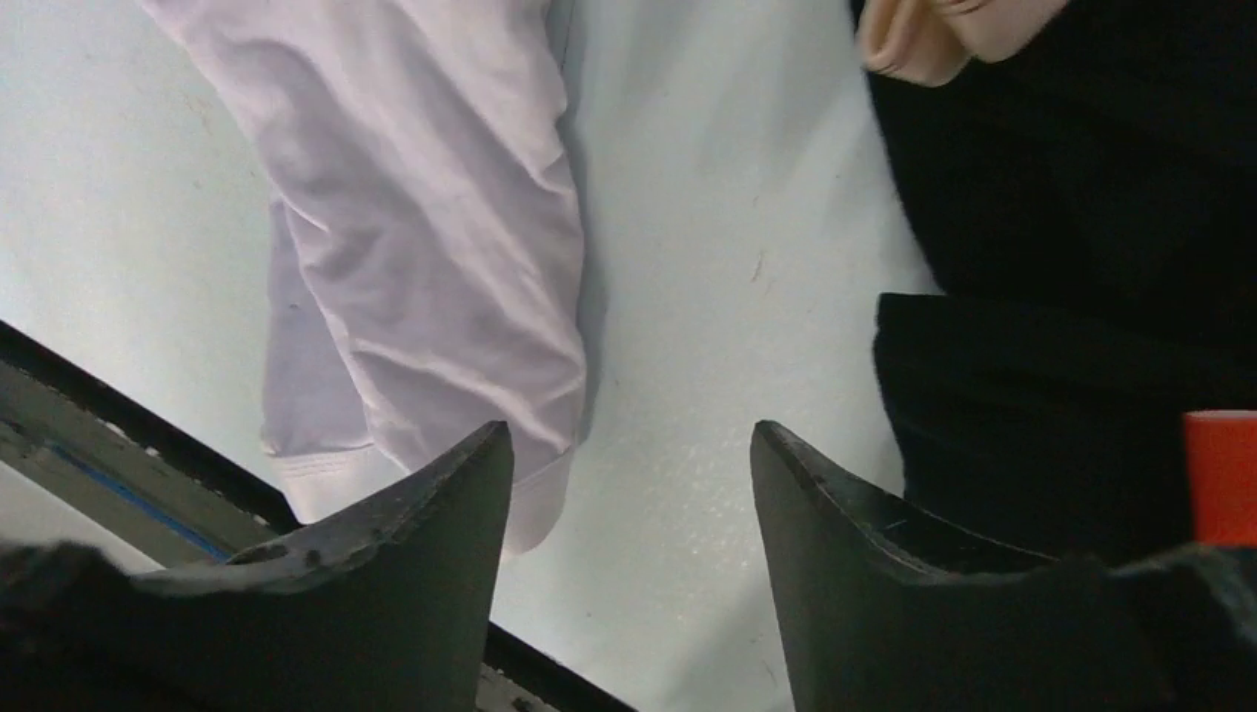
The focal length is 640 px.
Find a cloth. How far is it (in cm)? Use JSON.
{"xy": [922, 36], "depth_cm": 10.5}
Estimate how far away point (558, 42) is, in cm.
16.3
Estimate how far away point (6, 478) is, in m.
0.457
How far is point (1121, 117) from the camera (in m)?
0.106
